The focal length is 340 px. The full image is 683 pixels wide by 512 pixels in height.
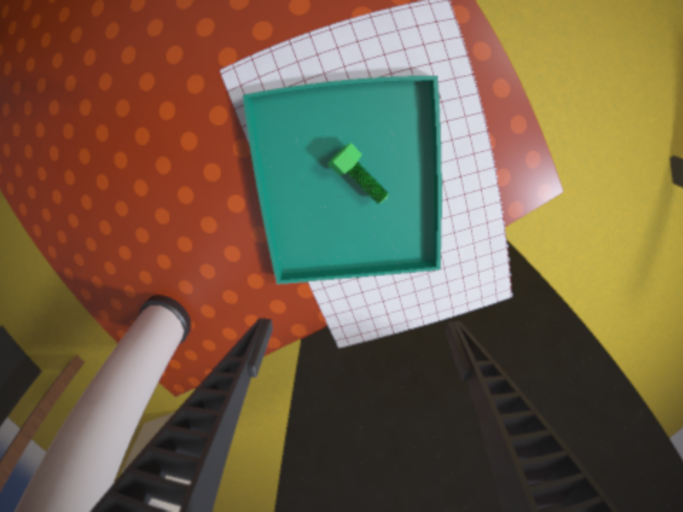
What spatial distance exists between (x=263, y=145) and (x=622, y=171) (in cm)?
136.2

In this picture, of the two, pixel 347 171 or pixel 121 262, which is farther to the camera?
pixel 121 262

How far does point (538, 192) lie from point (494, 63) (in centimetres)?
18.1

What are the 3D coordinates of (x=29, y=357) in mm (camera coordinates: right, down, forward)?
(-2147, 698, 1521)

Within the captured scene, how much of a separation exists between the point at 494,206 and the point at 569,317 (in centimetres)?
40.7

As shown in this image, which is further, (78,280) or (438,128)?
(78,280)

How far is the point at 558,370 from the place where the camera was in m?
0.53

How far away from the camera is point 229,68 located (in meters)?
0.33

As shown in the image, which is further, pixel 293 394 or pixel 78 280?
pixel 293 394

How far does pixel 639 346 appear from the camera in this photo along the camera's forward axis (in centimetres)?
139.9

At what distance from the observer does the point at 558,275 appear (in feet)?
3.88

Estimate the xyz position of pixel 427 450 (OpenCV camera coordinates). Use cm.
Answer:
(17.0, 38.5, 57.5)

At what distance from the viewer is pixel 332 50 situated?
32.7cm

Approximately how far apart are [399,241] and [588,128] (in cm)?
104.5

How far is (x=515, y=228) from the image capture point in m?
1.10

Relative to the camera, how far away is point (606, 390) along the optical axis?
429 mm

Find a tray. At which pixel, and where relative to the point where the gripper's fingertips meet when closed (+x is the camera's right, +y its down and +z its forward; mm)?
(333,206), offset (-16, -86, 285)

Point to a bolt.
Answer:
(350, 167)

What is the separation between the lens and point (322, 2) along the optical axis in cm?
30.0
